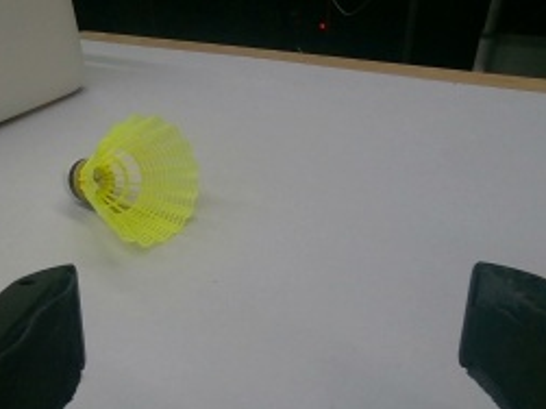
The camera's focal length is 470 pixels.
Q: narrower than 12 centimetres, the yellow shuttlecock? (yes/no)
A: yes
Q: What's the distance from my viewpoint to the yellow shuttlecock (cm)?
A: 26.5 centimetres
